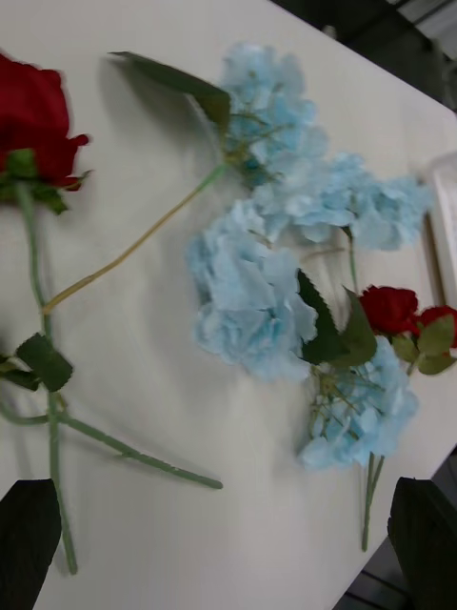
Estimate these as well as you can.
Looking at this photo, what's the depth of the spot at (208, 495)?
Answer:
321 millimetres
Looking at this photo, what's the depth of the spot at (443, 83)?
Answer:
3152 millimetres
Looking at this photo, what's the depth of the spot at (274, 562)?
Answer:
363 millimetres
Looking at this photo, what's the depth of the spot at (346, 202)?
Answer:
403 millimetres
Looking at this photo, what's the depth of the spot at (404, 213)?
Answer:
406 millimetres
